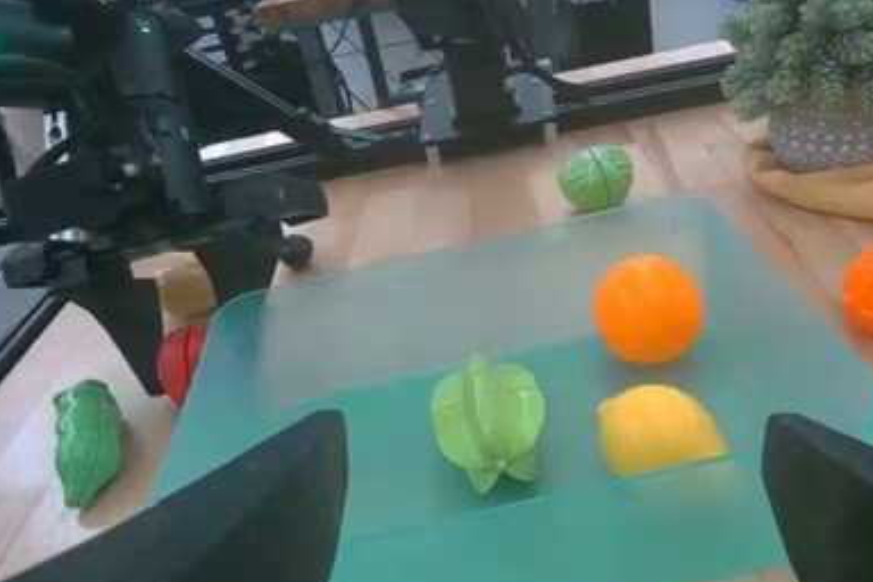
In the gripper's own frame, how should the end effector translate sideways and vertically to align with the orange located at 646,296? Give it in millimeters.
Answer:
You'd move 60 mm to the right and 53 mm down.
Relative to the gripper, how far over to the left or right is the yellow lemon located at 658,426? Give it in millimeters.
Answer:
53 mm to the right, more or less.
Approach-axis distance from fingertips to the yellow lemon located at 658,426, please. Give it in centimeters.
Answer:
It's 16.3 cm.
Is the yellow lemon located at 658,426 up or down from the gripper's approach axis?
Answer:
The gripper should go down.
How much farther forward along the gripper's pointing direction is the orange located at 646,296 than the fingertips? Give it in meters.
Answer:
0.237 m along the approach axis.
